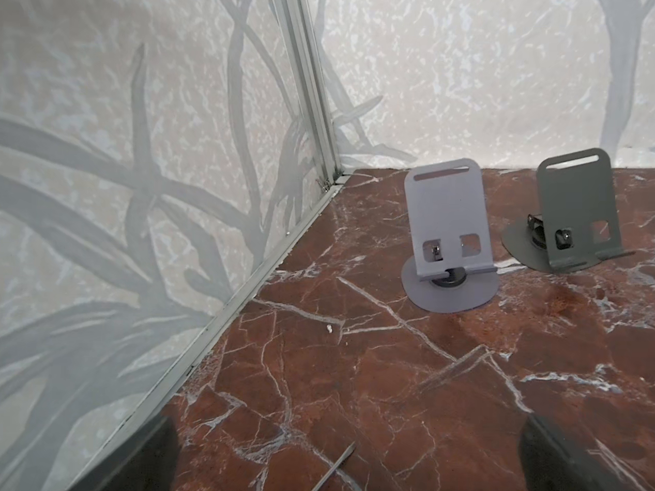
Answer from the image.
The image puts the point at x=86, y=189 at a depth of 301 mm.
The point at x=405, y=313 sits 295 mm from the camera.
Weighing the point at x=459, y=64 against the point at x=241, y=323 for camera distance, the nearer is the point at x=241, y=323.
